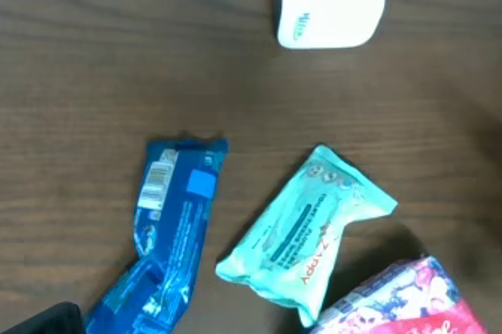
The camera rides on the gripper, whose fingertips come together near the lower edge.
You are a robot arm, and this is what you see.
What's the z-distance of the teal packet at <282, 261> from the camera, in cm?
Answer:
34.6
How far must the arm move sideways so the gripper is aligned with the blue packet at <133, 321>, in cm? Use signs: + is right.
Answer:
-11.4
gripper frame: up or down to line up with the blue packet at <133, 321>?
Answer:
down
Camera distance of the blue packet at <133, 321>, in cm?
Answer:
30.5
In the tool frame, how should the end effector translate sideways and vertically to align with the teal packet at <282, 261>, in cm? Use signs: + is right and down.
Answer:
[-2.3, 14.5]
